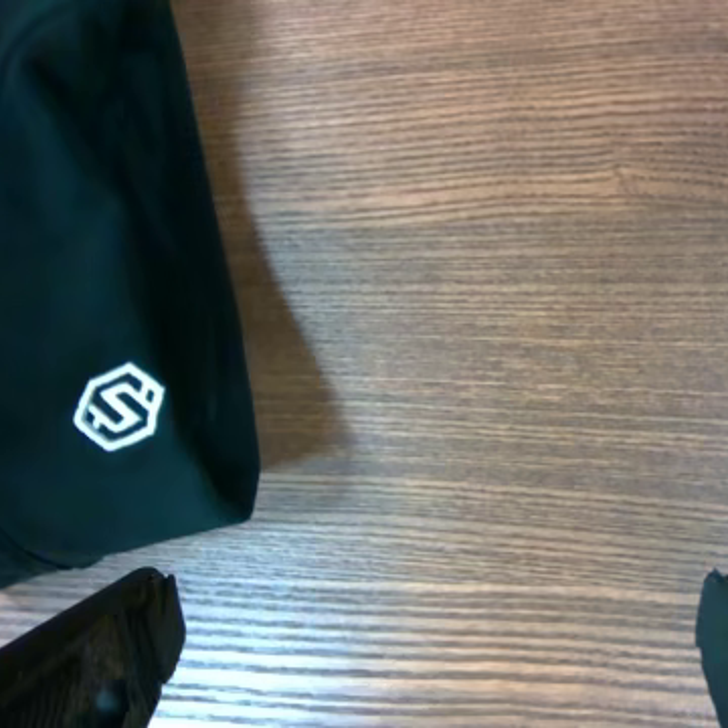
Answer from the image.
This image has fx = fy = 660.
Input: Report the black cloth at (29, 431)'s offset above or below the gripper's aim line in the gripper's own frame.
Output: 1 inch down.
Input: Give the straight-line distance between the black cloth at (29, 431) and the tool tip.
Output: 6 inches.
